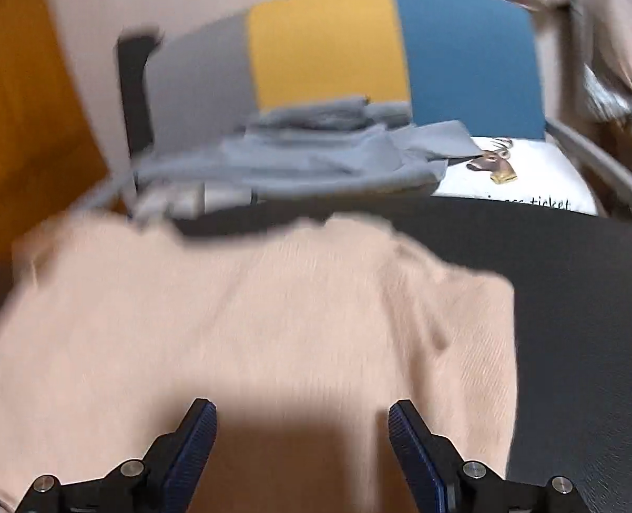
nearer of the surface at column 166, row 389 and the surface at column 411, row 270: The surface at column 166, row 389
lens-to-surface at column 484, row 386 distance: 127 mm
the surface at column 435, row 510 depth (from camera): 56 mm
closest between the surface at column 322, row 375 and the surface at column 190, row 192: The surface at column 322, row 375
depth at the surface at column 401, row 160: 543 mm
